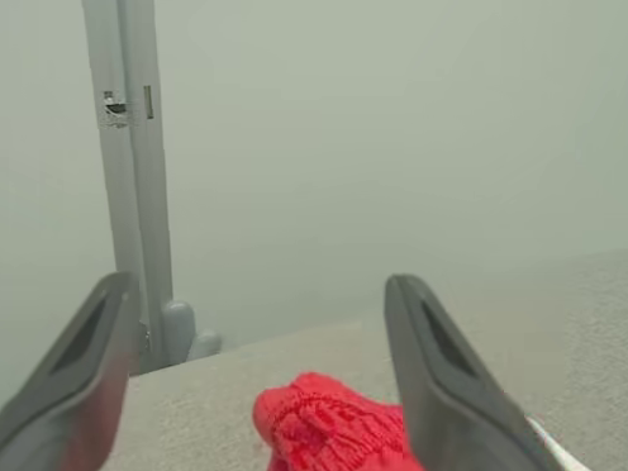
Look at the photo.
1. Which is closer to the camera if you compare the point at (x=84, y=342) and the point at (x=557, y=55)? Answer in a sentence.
The closer one is the point at (x=84, y=342).
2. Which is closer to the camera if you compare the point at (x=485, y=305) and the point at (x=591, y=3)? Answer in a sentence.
The closer one is the point at (x=485, y=305).
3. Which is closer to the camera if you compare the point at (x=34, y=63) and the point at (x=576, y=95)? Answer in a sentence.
The closer one is the point at (x=34, y=63).
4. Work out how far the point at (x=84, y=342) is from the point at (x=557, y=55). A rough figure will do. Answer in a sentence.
I get 95 cm.
